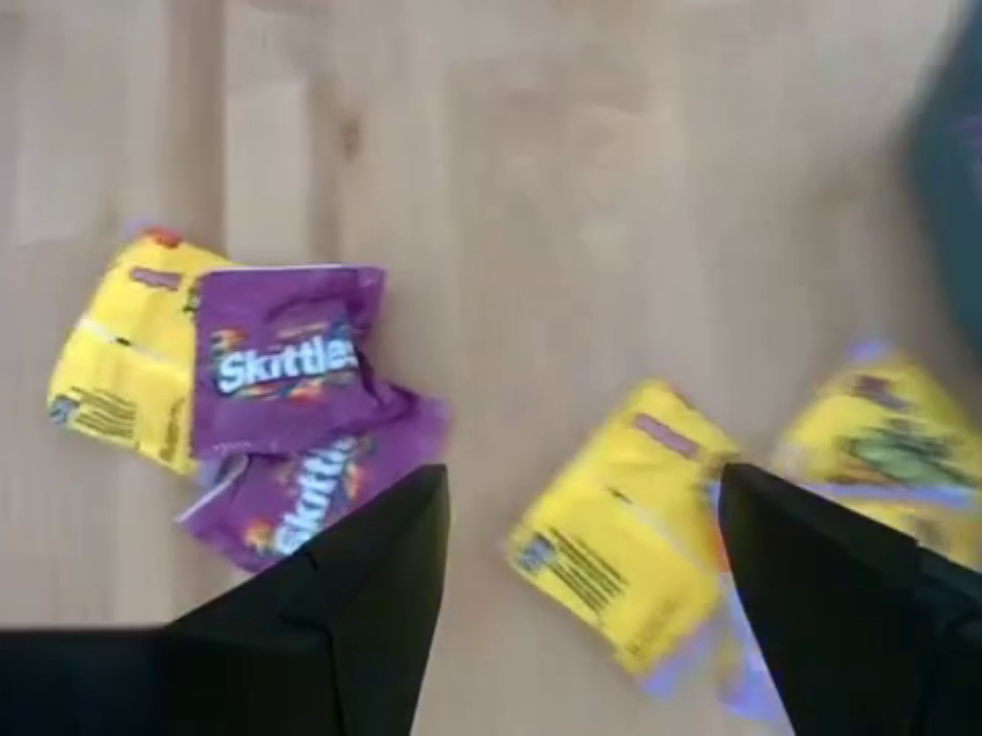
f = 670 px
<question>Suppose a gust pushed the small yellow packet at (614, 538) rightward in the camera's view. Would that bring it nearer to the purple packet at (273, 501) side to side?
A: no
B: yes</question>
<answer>A</answer>
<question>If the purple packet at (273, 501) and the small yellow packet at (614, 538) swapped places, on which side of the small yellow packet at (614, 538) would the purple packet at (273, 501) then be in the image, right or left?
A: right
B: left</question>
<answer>A</answer>
